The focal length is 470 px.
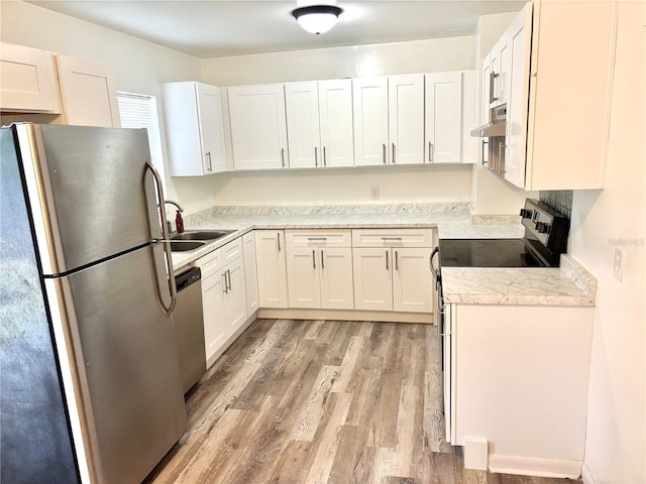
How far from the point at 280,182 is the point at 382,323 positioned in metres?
1.71

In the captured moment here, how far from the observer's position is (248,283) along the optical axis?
4000mm

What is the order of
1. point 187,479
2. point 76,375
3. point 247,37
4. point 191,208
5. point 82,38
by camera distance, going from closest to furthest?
point 76,375 < point 187,479 < point 82,38 < point 247,37 < point 191,208

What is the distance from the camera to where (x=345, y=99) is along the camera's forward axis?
13.2 feet

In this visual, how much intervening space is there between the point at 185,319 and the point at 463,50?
3.16 meters

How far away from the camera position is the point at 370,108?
3982mm

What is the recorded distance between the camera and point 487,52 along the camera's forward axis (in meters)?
3.44

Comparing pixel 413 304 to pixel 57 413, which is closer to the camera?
pixel 57 413

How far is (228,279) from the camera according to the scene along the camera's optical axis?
3580 millimetres

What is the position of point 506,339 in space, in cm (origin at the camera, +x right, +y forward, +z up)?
(81, 206, -43)

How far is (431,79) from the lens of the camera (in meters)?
3.82

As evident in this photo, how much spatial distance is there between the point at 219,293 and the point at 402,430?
5.32 ft

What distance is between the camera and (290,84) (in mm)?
4098

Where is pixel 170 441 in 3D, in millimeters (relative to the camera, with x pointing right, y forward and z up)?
(-777, 2379, -1014)

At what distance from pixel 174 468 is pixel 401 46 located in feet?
12.0

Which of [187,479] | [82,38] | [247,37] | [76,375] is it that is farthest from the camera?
[247,37]

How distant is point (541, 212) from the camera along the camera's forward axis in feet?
8.17

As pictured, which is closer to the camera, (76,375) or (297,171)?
(76,375)

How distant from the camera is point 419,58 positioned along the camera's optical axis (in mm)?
4117

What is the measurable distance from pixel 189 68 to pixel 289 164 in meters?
1.30

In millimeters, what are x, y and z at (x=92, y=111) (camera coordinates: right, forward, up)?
(-1265, 2566, 717)

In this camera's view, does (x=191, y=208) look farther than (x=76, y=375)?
Yes

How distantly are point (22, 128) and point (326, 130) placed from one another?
280 centimetres
